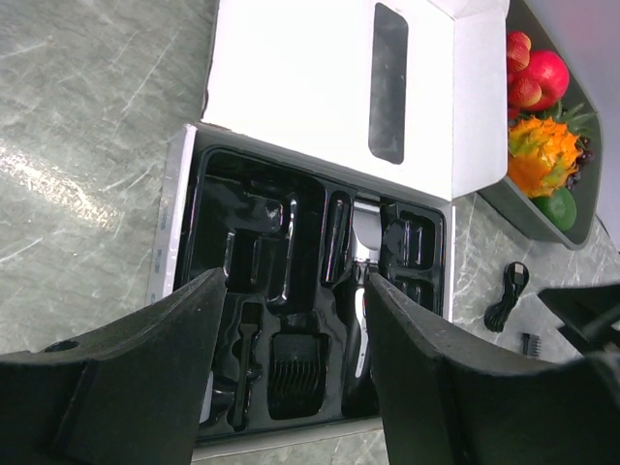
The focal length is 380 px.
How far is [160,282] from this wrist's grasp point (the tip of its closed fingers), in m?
0.122

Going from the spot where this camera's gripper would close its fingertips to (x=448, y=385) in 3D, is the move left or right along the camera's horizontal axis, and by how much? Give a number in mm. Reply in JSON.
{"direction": "right", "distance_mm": 29}

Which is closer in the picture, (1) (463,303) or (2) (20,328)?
(2) (20,328)

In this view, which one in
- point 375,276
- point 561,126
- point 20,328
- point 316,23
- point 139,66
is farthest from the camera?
point 561,126

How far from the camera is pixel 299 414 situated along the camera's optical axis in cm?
27.9

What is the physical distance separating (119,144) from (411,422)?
0.268 meters

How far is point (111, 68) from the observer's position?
0.271 m

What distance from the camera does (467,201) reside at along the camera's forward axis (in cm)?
49.7

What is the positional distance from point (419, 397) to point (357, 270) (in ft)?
0.813

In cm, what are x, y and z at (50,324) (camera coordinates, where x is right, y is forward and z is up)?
(-16.7, 24.2, -5.8)

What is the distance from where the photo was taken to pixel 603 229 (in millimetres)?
748

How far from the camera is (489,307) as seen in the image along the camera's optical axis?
1.679 ft

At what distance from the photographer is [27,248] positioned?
23.8 centimetres

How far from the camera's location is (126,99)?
0.275 meters

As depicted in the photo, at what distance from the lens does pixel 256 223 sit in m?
0.309

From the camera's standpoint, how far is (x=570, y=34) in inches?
20.56

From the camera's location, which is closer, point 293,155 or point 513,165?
point 293,155

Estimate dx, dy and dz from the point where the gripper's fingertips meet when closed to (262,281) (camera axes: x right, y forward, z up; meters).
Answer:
(-0.030, 0.146, -0.018)

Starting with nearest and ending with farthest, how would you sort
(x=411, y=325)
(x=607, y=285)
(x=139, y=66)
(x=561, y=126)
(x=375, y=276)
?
(x=411, y=325) → (x=375, y=276) → (x=139, y=66) → (x=607, y=285) → (x=561, y=126)

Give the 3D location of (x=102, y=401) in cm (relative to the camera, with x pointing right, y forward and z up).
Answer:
(-3.5, 6.4, -2.8)

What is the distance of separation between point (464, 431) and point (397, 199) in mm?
301

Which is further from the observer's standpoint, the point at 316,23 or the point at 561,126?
the point at 561,126

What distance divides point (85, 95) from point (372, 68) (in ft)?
0.754

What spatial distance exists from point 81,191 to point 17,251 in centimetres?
5.3

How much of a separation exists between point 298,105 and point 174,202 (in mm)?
120

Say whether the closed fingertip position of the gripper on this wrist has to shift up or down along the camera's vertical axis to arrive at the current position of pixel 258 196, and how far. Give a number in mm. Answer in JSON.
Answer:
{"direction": "up", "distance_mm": 50}

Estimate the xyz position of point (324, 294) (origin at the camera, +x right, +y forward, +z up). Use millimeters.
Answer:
(12, 300, -47)
